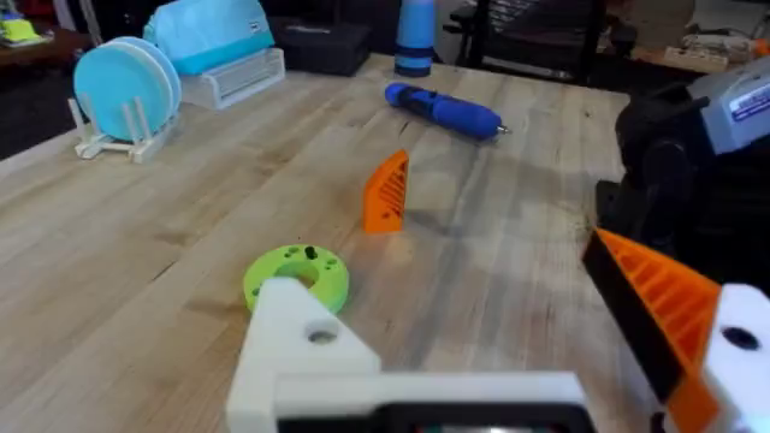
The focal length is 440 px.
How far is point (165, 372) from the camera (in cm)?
31.7
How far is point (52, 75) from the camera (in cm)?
282.7
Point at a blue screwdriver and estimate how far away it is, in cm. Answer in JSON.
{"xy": [463, 116], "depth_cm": 64.1}
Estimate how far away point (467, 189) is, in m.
0.54
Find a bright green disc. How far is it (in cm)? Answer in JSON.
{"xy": [308, 264], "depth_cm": 38.9}
